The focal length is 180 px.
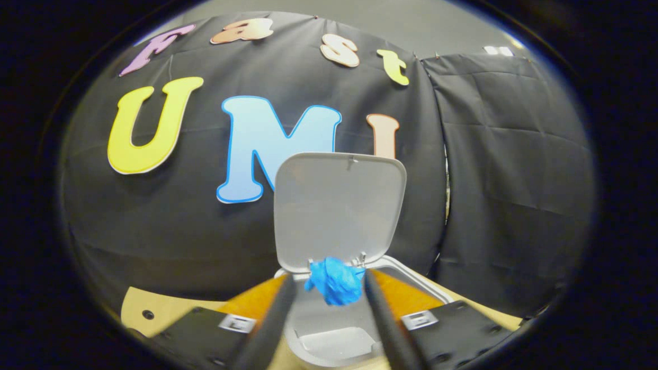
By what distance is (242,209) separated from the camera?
0.450m

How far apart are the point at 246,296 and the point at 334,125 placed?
0.571m

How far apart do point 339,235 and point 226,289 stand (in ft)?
1.549

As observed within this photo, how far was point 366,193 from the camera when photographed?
25.8 centimetres

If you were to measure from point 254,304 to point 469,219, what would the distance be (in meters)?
0.968

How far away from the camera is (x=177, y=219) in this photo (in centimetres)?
35.9

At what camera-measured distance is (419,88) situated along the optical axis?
31.86 inches

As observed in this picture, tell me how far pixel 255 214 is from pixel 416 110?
913 mm

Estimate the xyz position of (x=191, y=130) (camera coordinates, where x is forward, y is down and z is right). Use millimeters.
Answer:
(371, -179, -379)

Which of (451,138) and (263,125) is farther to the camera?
(451,138)

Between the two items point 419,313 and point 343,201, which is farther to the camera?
point 343,201

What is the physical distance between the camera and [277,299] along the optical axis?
99 millimetres

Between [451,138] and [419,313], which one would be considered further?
[451,138]

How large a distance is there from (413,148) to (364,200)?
0.662 meters

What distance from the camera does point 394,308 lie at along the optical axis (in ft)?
0.256

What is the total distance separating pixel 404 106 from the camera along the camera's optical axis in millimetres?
760

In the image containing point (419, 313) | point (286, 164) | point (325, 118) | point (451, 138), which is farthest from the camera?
point (451, 138)

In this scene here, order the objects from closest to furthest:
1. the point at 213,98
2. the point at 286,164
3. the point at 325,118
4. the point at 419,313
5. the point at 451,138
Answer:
1. the point at 419,313
2. the point at 286,164
3. the point at 213,98
4. the point at 325,118
5. the point at 451,138

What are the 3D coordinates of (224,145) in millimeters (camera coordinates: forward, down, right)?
(420, -125, -282)

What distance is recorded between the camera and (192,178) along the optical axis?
38.2 centimetres

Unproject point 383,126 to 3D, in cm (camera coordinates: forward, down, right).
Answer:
(68.1, -27.4, 22.4)

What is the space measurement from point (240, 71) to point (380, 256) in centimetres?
68.2

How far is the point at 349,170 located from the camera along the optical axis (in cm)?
24.1
